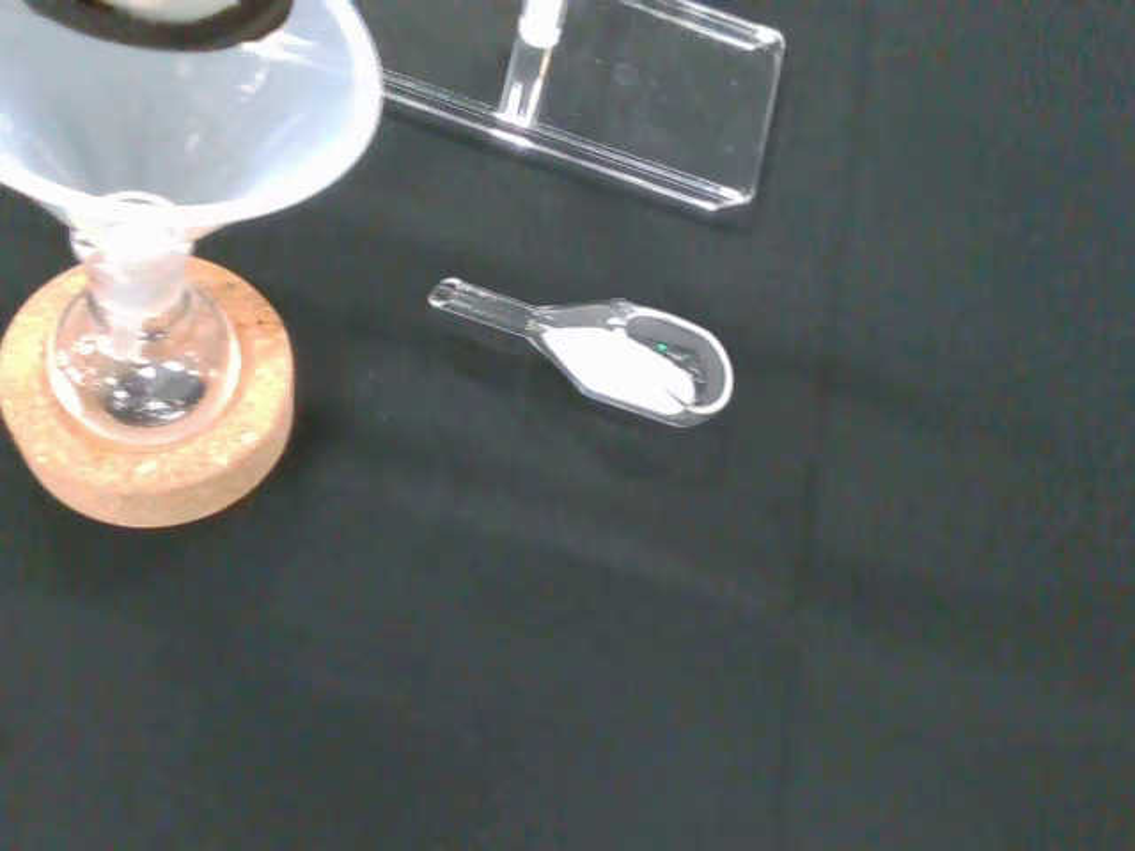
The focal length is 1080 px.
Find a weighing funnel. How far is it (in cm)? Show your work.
Pixel: (614, 353)
Edges: (432, 290), (733, 391)
Span in the image = √((733 - 432)² + (391 - 290)²) = 317 px
True span ≈ 10.9 cm
Depth = focal length × true span / span in the image = 1080 × 10.9 / 317 = 37.1 cm
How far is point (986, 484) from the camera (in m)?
0.398
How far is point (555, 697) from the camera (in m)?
0.327
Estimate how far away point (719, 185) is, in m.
0.429
